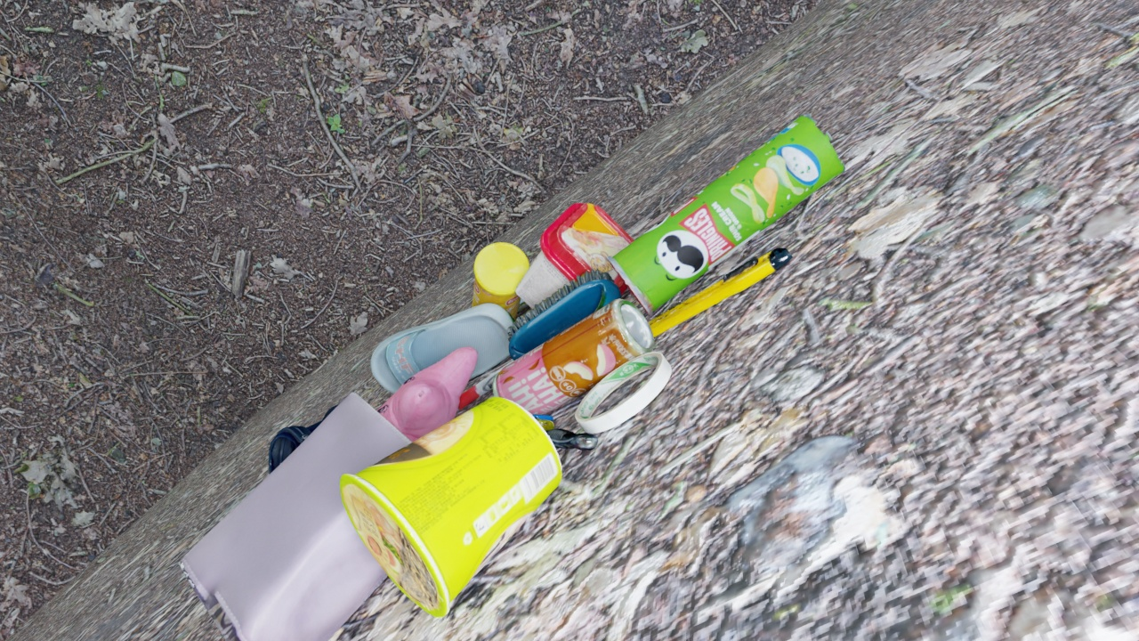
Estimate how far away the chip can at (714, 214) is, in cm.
79.4
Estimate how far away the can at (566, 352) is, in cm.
72.7
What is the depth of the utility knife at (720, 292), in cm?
70.8
